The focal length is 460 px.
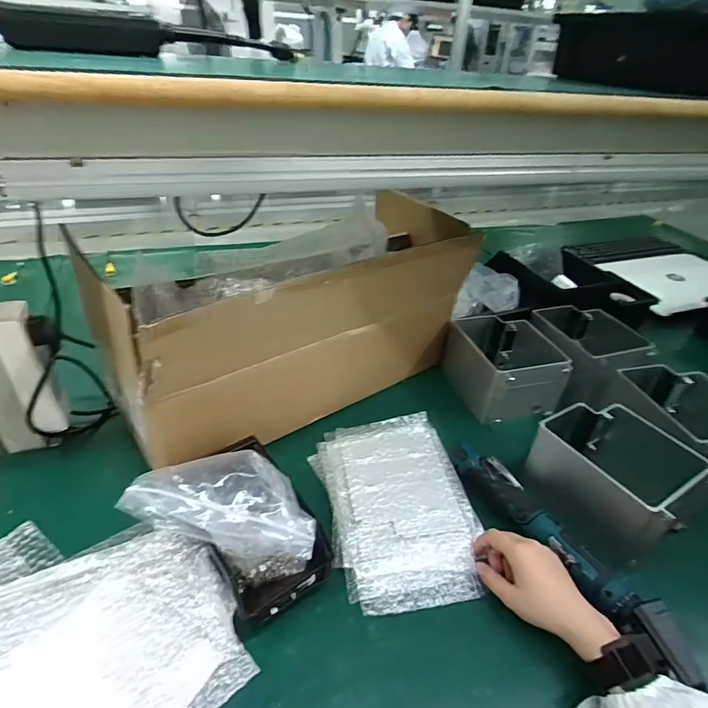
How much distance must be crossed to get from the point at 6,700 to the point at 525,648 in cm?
44.9

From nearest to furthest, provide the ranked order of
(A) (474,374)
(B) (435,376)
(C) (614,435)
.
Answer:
(C) (614,435)
(A) (474,374)
(B) (435,376)

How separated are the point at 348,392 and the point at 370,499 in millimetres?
168

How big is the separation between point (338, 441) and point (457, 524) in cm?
19.3

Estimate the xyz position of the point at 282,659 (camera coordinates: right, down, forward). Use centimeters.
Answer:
(-6.7, 28.5, 42.5)

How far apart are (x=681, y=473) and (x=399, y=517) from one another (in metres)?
0.336

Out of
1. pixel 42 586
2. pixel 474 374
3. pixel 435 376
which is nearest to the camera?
pixel 42 586

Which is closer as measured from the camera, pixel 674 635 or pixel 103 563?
pixel 674 635

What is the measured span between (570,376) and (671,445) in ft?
0.549

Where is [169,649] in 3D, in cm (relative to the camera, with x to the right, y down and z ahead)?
(-16.6, 26.6, 40.9)

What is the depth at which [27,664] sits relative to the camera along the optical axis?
0.392 m

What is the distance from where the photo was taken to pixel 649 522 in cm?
54.1

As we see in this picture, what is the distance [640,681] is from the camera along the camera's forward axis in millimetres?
382

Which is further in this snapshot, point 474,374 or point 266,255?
point 474,374

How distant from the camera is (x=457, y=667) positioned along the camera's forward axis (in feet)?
1.428

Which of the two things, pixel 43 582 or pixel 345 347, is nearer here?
pixel 43 582

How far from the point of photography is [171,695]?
38.7 cm

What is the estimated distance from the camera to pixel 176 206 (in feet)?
2.774

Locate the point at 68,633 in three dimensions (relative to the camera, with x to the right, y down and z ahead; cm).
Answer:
(-25.7, 25.1, 41.0)

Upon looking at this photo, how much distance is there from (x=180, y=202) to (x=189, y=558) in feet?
2.087

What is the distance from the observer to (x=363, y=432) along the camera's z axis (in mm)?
654

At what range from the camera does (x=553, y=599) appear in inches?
17.39

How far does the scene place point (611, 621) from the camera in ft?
1.405
